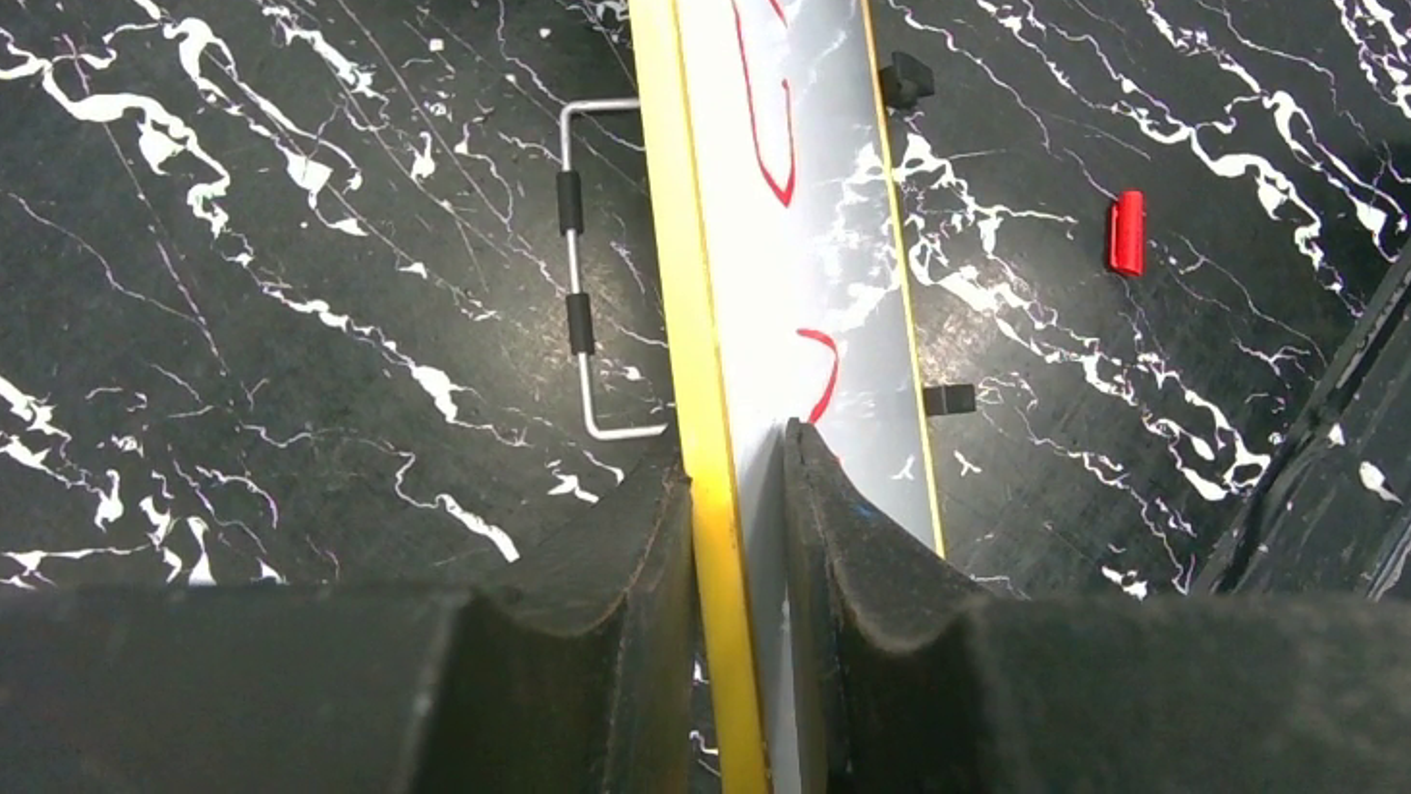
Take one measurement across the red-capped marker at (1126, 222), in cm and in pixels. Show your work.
Real span: about 4.2 cm
Edges: (1126, 192), (1126, 275)
Apparent span = 275 - 192 = 83 px
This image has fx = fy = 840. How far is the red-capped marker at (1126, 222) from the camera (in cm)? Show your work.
Depth = focal length * real span / apparent span = 840 * 4.2 / 83 = 42.5 cm
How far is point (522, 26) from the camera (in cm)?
38.2
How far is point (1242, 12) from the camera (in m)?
0.445
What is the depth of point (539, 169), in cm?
37.8
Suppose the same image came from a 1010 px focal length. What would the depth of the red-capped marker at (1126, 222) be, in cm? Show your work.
Depth = focal length * real span / apparent span = 1010 * 4.2 / 83 = 51.1 cm
